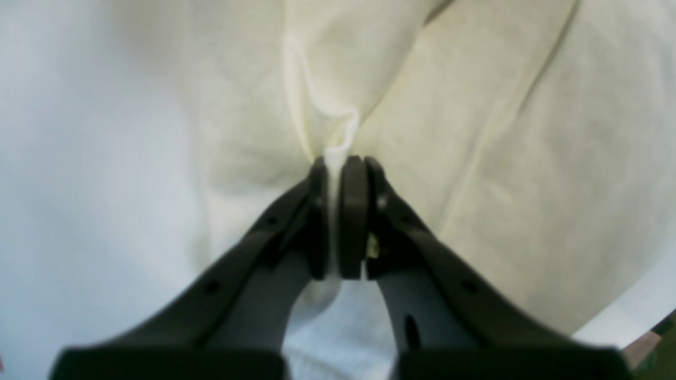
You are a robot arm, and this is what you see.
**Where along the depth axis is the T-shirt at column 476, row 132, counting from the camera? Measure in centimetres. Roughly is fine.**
11 centimetres.

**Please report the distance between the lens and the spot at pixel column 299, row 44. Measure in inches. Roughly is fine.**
4 inches.

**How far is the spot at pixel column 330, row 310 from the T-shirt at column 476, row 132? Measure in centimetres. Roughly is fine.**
11 centimetres.

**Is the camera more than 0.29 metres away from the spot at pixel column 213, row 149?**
No.

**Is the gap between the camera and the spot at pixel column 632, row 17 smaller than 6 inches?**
Yes.

